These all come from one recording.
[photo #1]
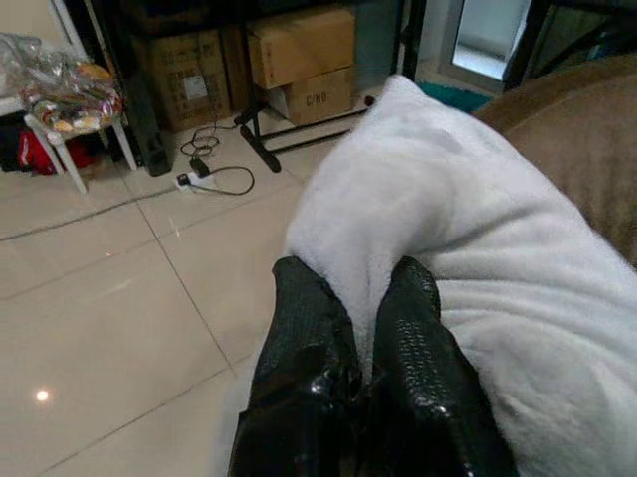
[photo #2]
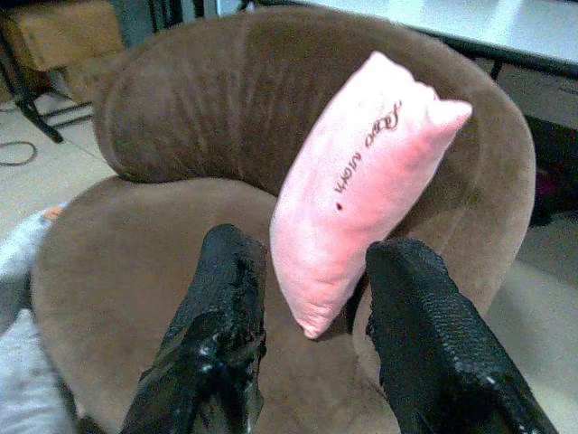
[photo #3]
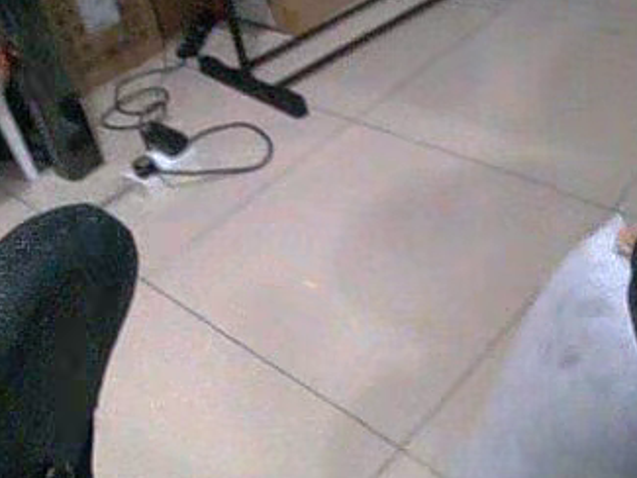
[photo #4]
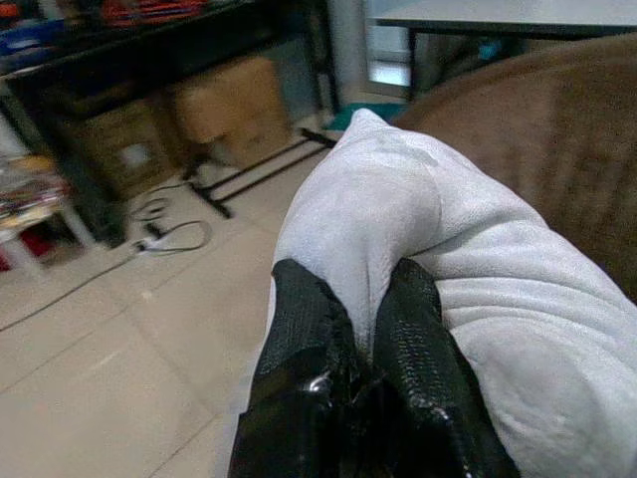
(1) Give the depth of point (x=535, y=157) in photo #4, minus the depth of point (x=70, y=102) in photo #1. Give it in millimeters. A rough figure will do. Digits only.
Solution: -711
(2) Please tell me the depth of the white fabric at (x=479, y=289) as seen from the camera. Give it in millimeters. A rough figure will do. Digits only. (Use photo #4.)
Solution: 103
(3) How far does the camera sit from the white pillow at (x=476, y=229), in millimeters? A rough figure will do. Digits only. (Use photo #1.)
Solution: 106
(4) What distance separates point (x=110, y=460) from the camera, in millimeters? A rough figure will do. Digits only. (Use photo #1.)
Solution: 831
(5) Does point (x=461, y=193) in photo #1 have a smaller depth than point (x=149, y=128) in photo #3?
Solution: yep
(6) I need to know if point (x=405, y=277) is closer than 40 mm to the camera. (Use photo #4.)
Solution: nope
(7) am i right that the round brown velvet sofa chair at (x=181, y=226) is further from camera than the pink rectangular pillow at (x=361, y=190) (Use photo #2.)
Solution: yep
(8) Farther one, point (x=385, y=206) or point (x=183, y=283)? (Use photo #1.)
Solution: point (x=183, y=283)
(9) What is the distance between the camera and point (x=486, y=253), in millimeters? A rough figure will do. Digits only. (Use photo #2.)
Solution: 410
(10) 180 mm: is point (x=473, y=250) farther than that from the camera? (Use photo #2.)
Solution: yep
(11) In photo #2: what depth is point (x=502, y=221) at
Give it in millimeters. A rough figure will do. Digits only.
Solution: 422
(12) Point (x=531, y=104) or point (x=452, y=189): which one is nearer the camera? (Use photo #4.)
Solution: point (x=452, y=189)
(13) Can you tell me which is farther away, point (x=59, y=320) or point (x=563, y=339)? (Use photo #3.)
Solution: point (x=563, y=339)
